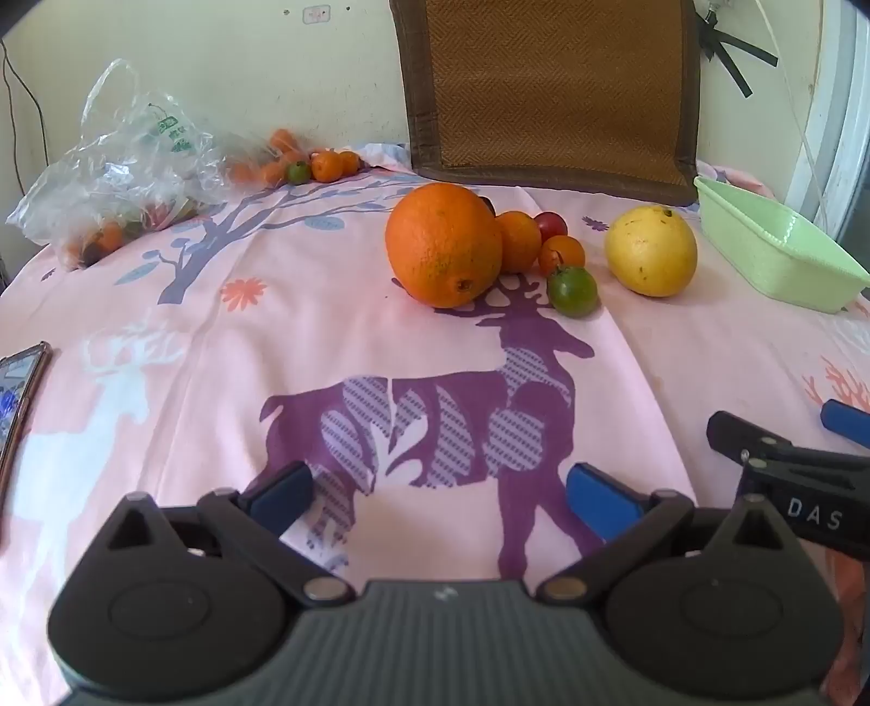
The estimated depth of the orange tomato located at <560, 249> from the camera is 23.5 centimetres.
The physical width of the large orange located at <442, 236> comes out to 5.9 centimetres.
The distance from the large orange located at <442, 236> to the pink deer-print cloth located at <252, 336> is 11.7 centimetres.
